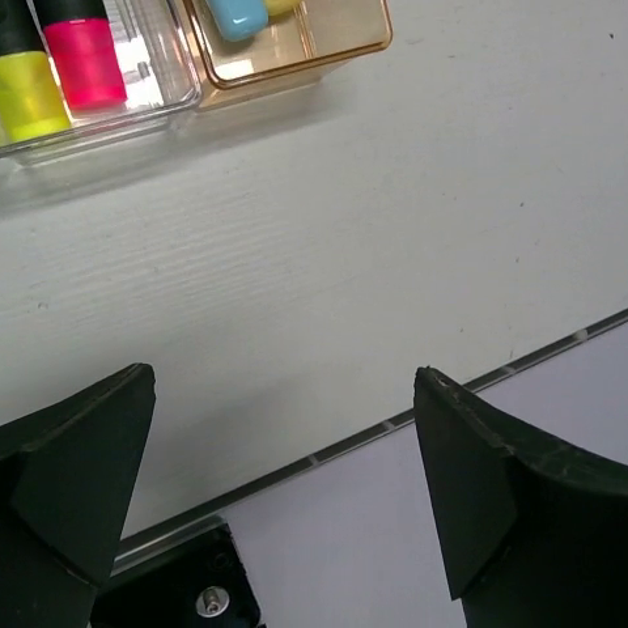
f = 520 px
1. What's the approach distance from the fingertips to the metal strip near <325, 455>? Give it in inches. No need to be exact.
2 in.
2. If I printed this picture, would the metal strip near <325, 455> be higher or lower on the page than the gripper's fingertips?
Lower.
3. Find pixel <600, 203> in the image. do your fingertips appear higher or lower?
Lower.
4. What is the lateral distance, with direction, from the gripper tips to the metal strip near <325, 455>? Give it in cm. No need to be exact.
Right 2 cm.
